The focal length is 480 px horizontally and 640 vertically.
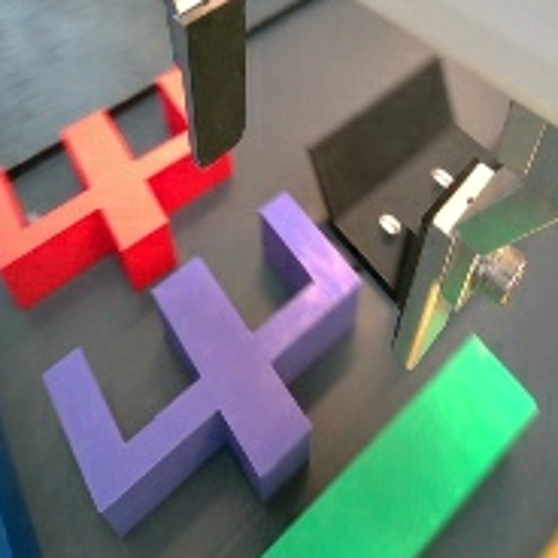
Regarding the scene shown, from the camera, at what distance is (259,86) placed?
1.285 feet

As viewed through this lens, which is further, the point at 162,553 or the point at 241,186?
the point at 241,186

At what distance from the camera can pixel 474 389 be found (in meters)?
0.218

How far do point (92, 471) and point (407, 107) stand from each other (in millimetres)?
261

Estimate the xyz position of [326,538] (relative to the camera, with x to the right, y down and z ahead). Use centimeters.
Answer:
(1.9, 7.9, 18.8)

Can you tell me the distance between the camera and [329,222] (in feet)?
1.046

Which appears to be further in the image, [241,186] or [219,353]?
[241,186]

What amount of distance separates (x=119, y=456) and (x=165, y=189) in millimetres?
146

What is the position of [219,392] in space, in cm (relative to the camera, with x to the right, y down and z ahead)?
(-2.8, 4.1, 22.7)

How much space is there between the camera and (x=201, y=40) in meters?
0.139

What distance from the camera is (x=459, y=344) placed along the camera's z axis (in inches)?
10.73

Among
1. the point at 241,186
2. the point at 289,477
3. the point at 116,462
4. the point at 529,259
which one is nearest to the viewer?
the point at 116,462

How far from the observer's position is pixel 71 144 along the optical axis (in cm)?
31.7

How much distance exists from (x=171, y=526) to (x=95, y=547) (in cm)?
3.7

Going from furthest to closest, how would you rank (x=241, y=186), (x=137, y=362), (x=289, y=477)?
(x=241, y=186) > (x=137, y=362) > (x=289, y=477)

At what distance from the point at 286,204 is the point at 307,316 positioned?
0.063m

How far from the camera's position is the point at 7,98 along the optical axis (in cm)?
34.1

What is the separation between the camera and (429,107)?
1.117 feet

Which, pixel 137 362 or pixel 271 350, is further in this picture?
pixel 137 362

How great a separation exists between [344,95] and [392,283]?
0.148 meters

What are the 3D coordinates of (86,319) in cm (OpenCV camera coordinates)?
(-11.7, 1.9, 28.7)

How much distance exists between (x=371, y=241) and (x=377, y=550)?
0.509ft

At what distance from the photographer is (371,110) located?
31.7 centimetres
